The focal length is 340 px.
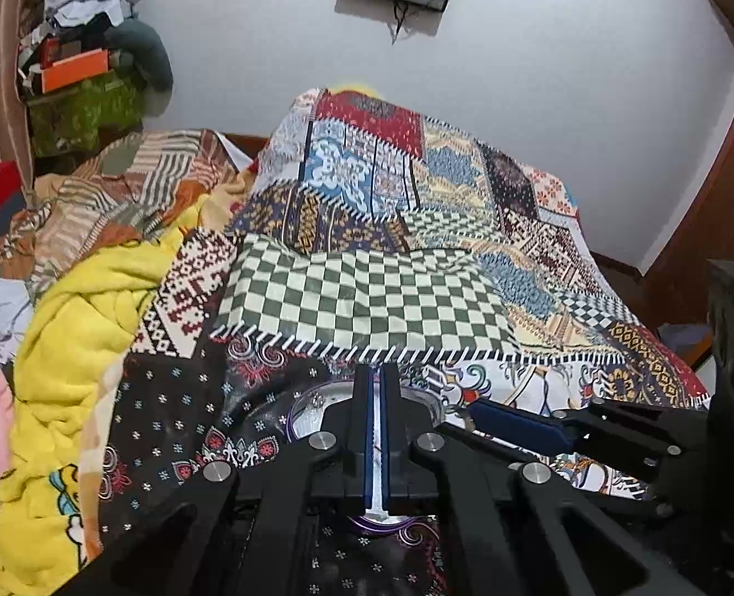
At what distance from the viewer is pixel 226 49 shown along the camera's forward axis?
1.057 m

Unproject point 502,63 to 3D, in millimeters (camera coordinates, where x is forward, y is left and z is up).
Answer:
(1101, -566, 991)

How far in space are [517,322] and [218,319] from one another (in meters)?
0.273

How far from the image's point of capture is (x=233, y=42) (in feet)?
3.397

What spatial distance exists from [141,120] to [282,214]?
1471 millimetres

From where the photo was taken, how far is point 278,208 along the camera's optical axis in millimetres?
433

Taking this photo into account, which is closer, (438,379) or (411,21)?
(438,379)

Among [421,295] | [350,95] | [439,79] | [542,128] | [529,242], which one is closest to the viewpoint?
[421,295]

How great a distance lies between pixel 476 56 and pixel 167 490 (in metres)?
1.570

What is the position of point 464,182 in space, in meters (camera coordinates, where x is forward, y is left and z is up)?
(0.644, -0.198, 0.235)

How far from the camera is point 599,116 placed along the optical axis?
119.5 centimetres

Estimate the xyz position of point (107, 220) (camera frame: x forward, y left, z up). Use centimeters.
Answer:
(50.9, 50.8, 14.6)

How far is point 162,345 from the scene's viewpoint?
8.80 inches

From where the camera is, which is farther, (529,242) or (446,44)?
(446,44)

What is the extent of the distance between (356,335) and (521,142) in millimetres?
1524

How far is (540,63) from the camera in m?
1.068

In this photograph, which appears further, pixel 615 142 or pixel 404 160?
pixel 615 142

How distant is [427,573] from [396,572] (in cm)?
2.0

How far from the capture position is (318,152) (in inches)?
19.91

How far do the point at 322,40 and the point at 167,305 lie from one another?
1318mm

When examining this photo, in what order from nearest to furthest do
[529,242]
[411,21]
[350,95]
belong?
1. [529,242]
2. [350,95]
3. [411,21]

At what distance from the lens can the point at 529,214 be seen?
67.1cm

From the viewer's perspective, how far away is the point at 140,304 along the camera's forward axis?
11.74 inches
